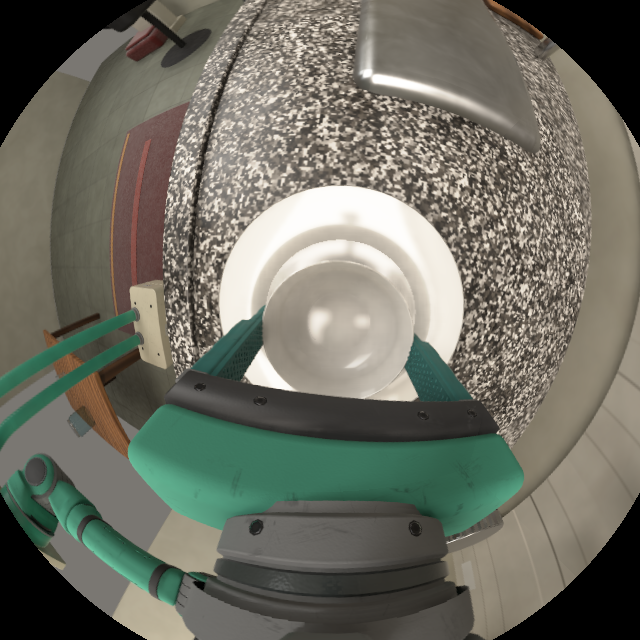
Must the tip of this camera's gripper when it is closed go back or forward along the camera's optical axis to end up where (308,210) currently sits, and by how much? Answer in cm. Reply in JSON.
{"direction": "back", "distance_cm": 2.6}

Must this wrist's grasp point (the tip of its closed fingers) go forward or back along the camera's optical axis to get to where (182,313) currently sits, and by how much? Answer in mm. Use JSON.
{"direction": "forward", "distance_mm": 32}

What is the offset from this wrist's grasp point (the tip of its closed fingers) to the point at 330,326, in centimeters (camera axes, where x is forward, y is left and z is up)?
(0.1, 0.4, -0.2)

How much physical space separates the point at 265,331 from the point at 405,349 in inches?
4.49

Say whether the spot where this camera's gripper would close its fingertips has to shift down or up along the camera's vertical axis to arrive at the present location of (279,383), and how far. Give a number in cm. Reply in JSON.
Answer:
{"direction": "down", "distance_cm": 7.0}

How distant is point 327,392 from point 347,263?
0.375 ft

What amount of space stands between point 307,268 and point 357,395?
115 mm

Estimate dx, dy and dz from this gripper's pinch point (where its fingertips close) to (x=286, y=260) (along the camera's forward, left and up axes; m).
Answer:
(0.001, 0.047, 0.063)

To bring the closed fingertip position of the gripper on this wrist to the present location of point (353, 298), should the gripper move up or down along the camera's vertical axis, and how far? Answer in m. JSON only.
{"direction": "up", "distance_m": 0.024}

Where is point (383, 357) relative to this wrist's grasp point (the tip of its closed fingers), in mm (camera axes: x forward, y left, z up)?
(-14, -44, -30)

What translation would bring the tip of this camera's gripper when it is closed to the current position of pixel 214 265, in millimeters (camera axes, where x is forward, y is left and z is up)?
(18, 135, 66)

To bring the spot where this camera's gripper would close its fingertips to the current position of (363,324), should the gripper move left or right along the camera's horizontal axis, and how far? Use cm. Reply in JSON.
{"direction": "right", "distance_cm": 2.7}

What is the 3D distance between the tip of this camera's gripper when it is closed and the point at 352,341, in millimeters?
24

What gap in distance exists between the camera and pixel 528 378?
0.220m

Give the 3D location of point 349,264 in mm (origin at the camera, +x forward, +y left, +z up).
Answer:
(149, -21, 39)

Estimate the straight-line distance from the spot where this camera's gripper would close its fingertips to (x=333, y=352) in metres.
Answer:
0.029

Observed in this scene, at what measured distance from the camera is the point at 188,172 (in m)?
0.183

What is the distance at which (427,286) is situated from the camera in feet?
0.628

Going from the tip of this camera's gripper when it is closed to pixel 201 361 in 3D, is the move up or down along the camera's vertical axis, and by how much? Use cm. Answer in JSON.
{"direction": "down", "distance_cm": 1.8}

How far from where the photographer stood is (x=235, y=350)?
11.9cm
